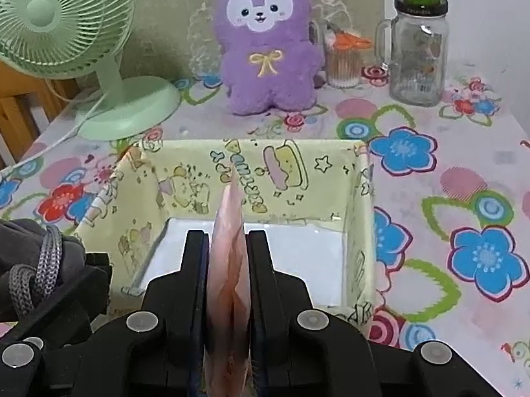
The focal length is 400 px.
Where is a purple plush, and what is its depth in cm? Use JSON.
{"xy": [260, 22], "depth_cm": 51.2}
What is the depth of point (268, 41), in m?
0.509
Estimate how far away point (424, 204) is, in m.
0.353
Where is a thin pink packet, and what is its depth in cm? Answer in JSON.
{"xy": [228, 291], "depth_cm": 9.1}
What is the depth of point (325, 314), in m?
0.076
